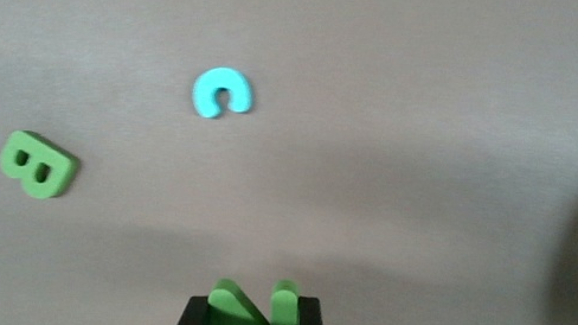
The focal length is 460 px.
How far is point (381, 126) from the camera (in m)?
0.216
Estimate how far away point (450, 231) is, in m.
0.219
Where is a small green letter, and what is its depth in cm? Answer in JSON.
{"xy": [45, 170], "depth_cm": 21.8}
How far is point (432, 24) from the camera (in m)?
0.211
